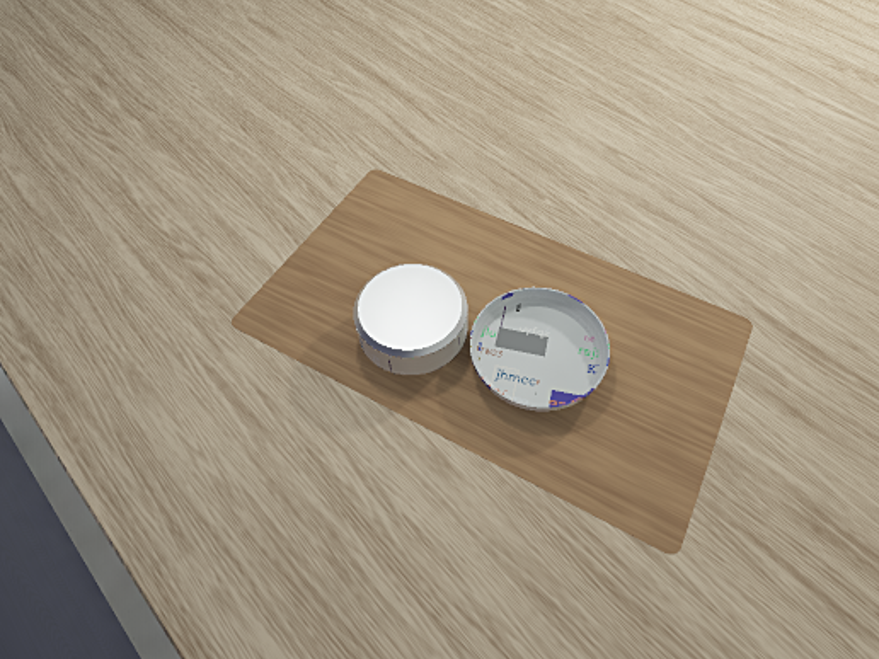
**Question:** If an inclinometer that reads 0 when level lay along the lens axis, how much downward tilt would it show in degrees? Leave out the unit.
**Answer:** 57

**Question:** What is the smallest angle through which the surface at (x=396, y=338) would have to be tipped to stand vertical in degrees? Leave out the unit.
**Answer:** 89

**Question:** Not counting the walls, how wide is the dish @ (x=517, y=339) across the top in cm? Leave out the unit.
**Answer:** 10

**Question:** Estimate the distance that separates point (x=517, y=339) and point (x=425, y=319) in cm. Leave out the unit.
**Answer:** 8

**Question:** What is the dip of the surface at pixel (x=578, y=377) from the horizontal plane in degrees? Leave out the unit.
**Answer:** 1

